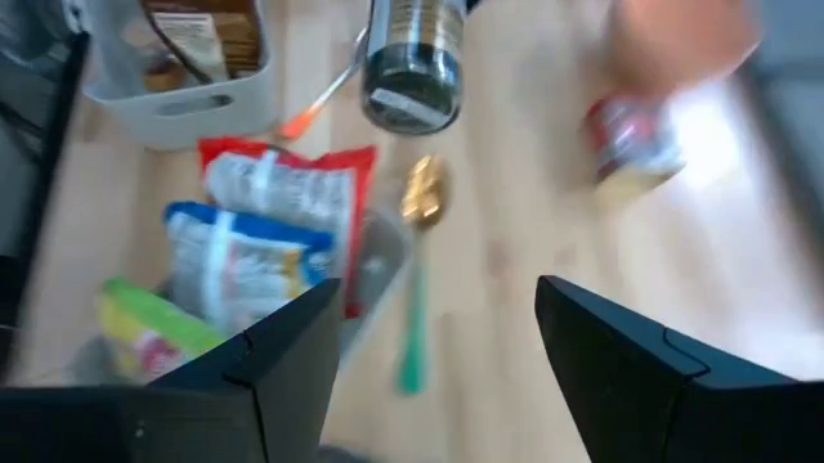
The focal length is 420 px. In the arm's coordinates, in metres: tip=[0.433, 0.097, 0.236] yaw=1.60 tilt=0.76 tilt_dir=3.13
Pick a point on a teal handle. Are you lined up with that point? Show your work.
Teal handle: pixel (413, 364)
Spot straight below the gripper: (410, 371)
Offset right in the picture: about 0.002 m
Offset up in the picture: about 0.006 m
Picture right, in the arm's axes = (cos(yaw), sin(yaw)) = (cos(1.60), sin(1.60)) = (-0.029, 1.000)
Picture up, in the arm's axes = (-sin(yaw), cos(yaw)) = (-1.000, -0.029)
Move = offset right * picture right + offset up * picture up = 0.002 * (-0.029, 1.000) + 0.006 * (-1.000, -0.029) = (-0.006, 0.002) m
Goal = tip + move = (0.433, 0.097) + (-0.006, 0.002) = (0.427, 0.099) m
Length of the move = sqrt((-0.006)^2 + 0.002^2) = 0.006 m
Lined up (within 0.02 m)? 0.006 < 0.02, so yes
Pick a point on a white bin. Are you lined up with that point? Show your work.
White bin: pixel (224, 108)
Spot straight below the gripper: (410, 371)
Offset right in the picture: about -0.156 m
Offset up in the picture: about 0.198 m
Picture right, in the arm's axes = (cos(yaw), sin(yaw)) = (cos(1.60), sin(1.60)) = (-0.029, 1.000)
Picture up, in the arm's axes = (-sin(yaw), cos(yaw)) = (-1.000, -0.029)
Move = offset right * picture right + offset up * picture up = -0.156 * (-0.029, 1.000) + 0.198 * (-1.000, -0.029) = (-0.193, -0.162) m
Goal = tip + move = (0.433, 0.097) + (-0.193, -0.162) = (0.240, -0.065) m
Length of the move = sqrt((-0.193)^2 + (-0.162)^2) = 0.252 m
Lined up (within 0.02 m)? 0.252 >= 0.02, so no
